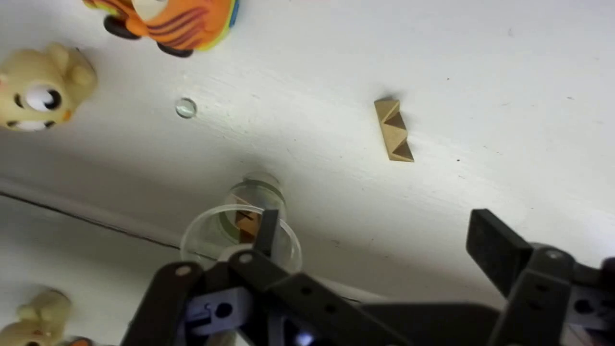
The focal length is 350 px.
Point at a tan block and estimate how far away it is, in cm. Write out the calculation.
Position in the image: (393, 132)
Edge pixels: (385, 96), (401, 161)
Apparent size = √((401 - 385)² + (161 - 96)²) = 67 px
True size ≈ 6.5 cm
Depth = focal length · true size / apparent size = 350 · 6.5 / 67 = 34.0 cm
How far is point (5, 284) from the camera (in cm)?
44.0
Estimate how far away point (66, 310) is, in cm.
44.3
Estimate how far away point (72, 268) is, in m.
0.429
